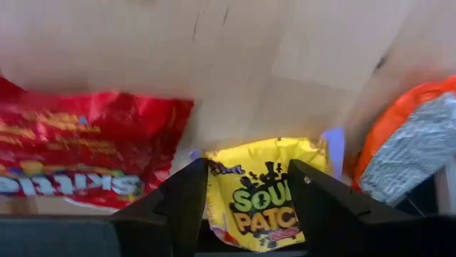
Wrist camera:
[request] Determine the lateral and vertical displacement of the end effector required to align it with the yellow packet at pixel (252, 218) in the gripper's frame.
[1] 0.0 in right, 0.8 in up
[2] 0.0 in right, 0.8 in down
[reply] [2]
